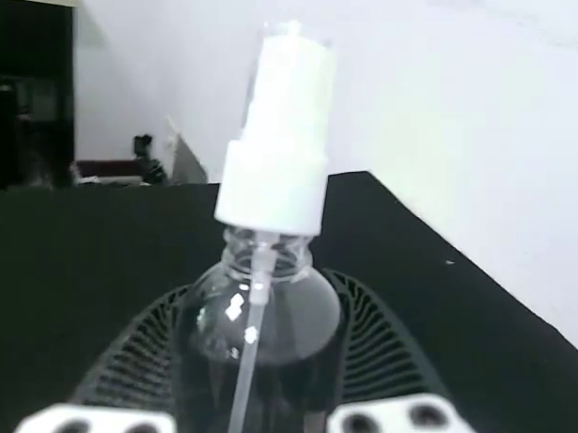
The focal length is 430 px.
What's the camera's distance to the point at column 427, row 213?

49 cm

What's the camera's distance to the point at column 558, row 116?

35 cm

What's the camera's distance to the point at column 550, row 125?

36 cm

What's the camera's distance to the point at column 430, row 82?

46 cm

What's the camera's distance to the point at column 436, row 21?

44 cm

